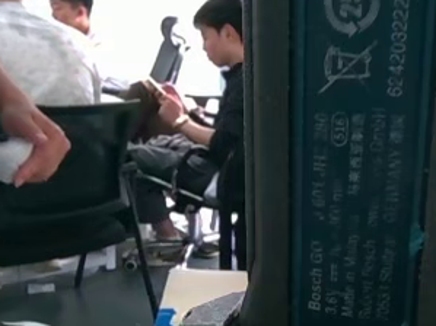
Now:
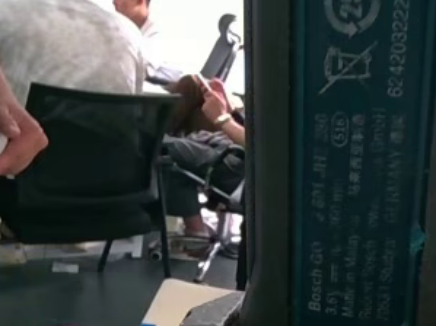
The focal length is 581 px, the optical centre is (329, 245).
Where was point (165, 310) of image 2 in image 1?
[177, 298]
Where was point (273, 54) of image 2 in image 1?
on the gripper
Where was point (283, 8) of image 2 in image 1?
on the gripper
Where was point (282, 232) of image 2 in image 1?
on the gripper
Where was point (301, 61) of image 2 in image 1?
on the gripper
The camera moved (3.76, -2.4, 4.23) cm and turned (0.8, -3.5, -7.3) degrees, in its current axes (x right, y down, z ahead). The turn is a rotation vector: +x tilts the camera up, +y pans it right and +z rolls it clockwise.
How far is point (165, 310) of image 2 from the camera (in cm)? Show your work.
Same point in image 1: (177, 298)
Lens distortion: small
Corrected for the turn = (177, 298) rotated by (-0.8, 3.5, 7.3) degrees = (208, 288)
Shift in x = 208 − 165 = 43 px
Pixels from centre = 208 − 329 = -121 px
Depth = (focal length × move right − pixels from centre × move ahead) ÷ shift = (581 × 3.76 − (-121) × 4.23) ÷ 43 = (2184.56 − (-511.83)) ÷ 43 = 2696.39 ÷ 43 = 62.7 cm
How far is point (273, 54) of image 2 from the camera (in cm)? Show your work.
Same point in image 1: it moves with the camera, so can't triangulate
Depth ≈ 6.3 cm
